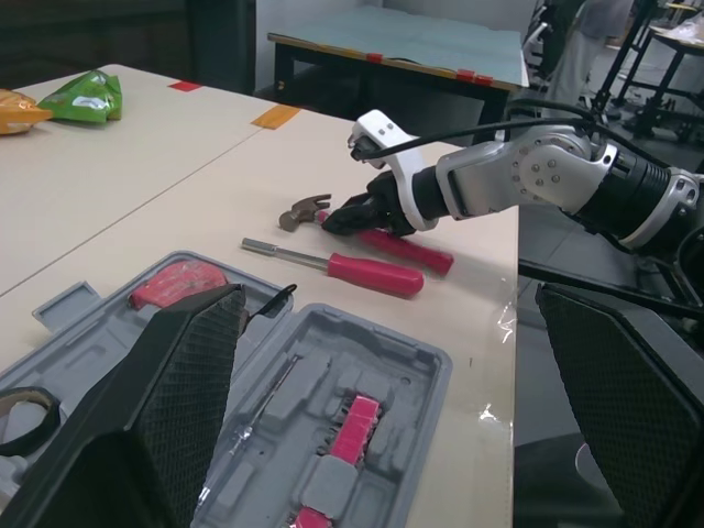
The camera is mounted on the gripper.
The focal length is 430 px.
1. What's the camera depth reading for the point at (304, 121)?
715 millimetres
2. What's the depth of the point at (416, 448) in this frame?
249 millimetres
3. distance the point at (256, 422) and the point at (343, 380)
61 millimetres
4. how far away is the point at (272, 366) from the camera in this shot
285 millimetres
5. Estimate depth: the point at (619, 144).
323 millimetres
